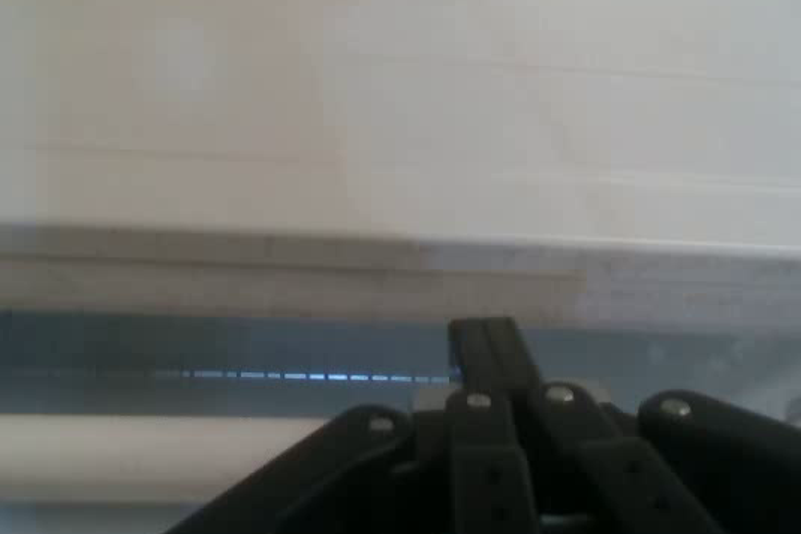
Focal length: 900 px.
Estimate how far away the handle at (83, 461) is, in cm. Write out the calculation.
Real size ≈ 1.9 cm
Endpoints: (83, 503), (84, 417)
Size in pixels = √((84 − 83)² + (503 − 417)²) = 86 px
Distance = focal length × real size ÷ size in pixels = 900 × 1.9 ÷ 86 = 19.9 cm
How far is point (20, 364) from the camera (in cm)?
48.8
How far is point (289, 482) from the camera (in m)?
0.12
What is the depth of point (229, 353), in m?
0.51
